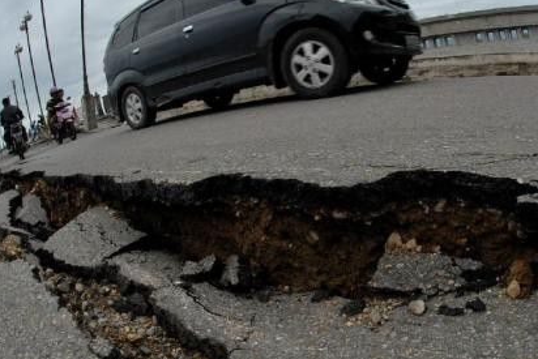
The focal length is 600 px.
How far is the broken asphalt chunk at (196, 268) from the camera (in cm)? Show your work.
Edges: (178, 274), (218, 264)
Real size ≈ 21.7 cm
Size in pixels = √((218 − 178)² + (274 − 264)²) = 41 px
Distance from the camera = focal length × real size ÷ size in pixels = 600 × 21.7 ÷ 41 = 317.6 cm
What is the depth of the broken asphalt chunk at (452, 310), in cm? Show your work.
Edges: (437, 308), (464, 313)
Real size ≈ 11.5 cm
Size in pixels = √((464 − 437)² + (313 − 308)²) = 27 px
Distance from the camera = focal length × real size ÷ size in pixels = 600 × 11.5 ÷ 27 = 255.6 cm
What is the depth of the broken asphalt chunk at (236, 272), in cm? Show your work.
Edges: (234, 254), (234, 288)
Real size ≈ 17.6 cm
Size in pixels = 288 − 254 = 34 px
Distance from the camera = focal length × real size ÷ size in pixels = 600 × 17.6 ÷ 34 = 310.6 cm
